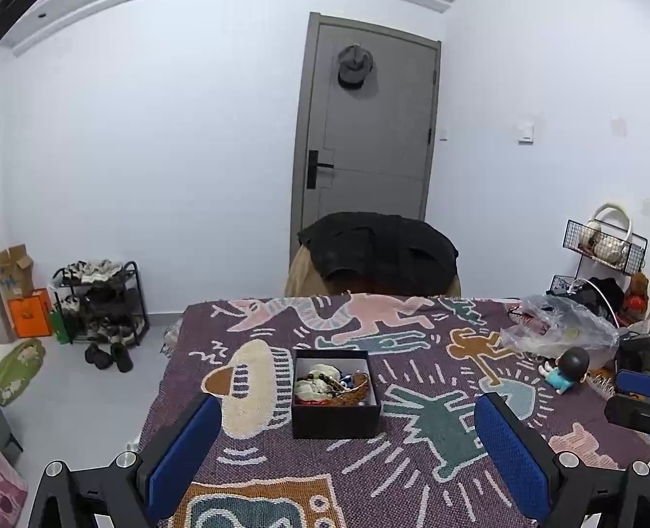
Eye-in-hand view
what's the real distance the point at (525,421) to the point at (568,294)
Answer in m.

0.413 meters

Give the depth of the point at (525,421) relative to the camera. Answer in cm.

33.7 centimeters

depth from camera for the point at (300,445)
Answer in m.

0.318 meters

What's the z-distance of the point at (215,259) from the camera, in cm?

183.3 centimeters

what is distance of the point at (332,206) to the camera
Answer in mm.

1872 millimeters

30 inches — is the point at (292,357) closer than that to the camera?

Yes

